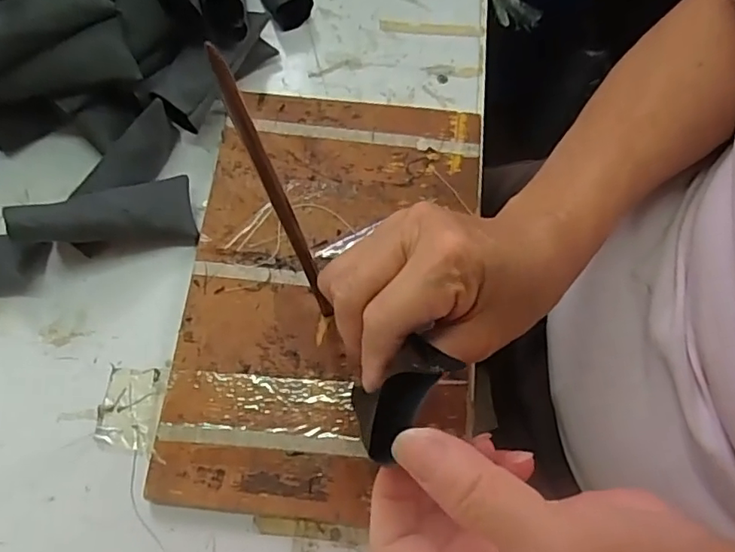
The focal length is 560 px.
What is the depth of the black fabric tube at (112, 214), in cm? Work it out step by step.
Edges: (10, 238), (191, 205)
Physical size ~ 11.5 cm
Size in the image = sqrt((191 - 10)**2 + (238 - 205)**2) = 184 px
Distance from the camera = focal length * physical size / size in the image = 560 * 11.5 / 184 = 35.0 cm
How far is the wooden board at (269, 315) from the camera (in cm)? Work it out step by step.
Edges: (300, 96), (300, 533)
Physical size ~ 27.8 cm
Size in the image = 533 - 96 = 437 px
Distance from the camera = focal length * physical size / size in the image = 560 * 27.8 / 437 = 35.6 cm
